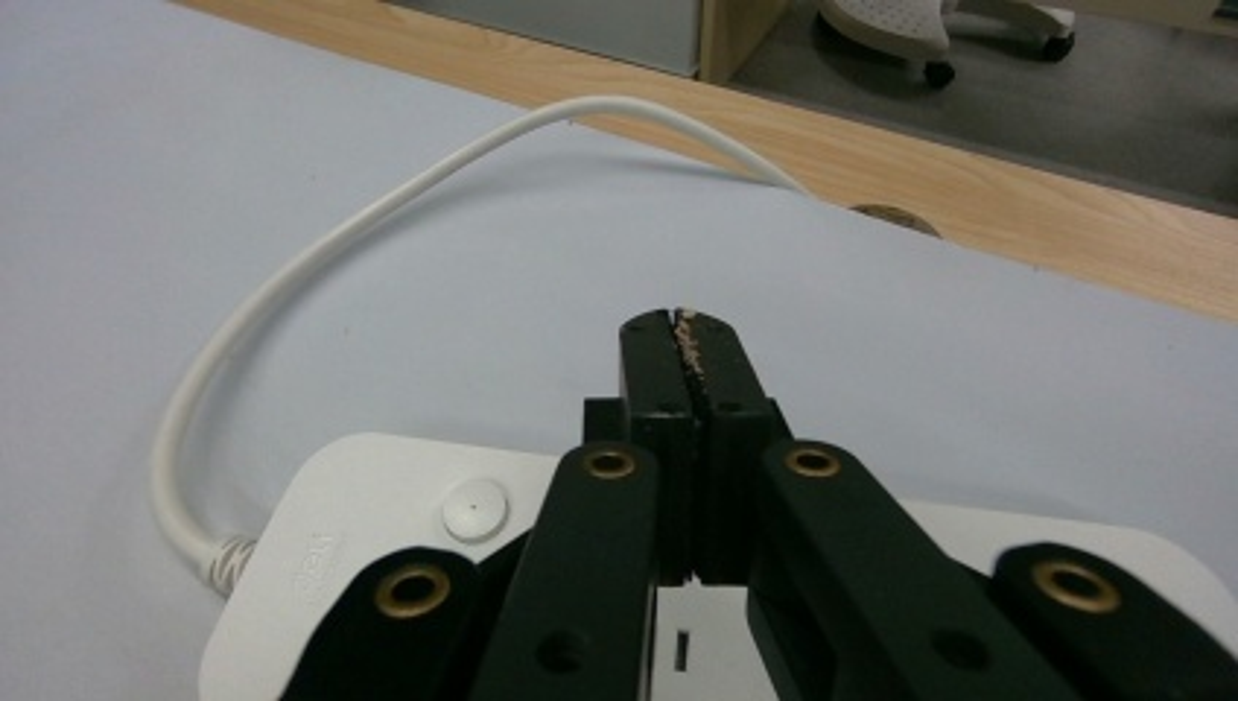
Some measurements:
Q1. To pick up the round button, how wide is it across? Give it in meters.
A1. 0.015 m.

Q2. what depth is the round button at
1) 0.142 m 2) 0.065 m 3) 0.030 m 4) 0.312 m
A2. 1) 0.142 m

